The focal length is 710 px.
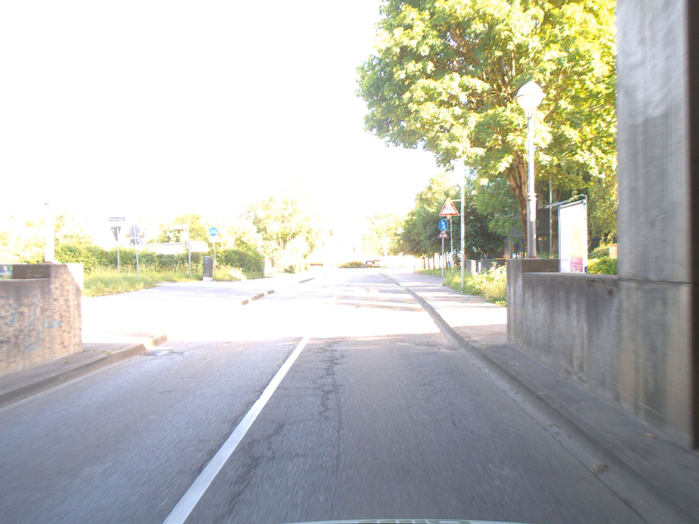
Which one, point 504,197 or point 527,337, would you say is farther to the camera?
point 504,197

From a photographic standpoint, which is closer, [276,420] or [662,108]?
[662,108]

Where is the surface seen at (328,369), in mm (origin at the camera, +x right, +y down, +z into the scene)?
(-300, 1478, 10229)

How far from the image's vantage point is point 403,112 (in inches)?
807

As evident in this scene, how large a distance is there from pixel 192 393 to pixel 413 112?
13606 mm

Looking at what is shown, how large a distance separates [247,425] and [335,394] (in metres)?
1.75

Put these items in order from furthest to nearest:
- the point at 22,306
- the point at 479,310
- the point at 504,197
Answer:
the point at 504,197
the point at 479,310
the point at 22,306

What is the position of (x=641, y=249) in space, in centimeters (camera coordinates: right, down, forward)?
(260, -11, 619)

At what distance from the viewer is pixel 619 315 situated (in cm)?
677

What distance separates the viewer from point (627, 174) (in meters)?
6.51

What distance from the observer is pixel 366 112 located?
69.6 feet

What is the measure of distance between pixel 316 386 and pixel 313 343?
4.28m

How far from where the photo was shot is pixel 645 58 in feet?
19.8

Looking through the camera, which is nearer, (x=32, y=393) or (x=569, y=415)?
(x=569, y=415)

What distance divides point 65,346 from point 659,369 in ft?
29.2

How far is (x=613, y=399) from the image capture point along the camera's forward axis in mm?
6965

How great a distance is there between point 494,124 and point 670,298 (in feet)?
45.6

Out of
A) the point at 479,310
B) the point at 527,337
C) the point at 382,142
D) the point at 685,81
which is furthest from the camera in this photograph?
the point at 382,142

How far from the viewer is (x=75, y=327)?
11670 millimetres

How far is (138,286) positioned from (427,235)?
88.1 feet

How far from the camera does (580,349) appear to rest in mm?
8061

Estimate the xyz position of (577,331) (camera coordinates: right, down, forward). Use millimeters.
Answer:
(2669, 777, 8166)

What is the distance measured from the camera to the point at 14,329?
970 cm
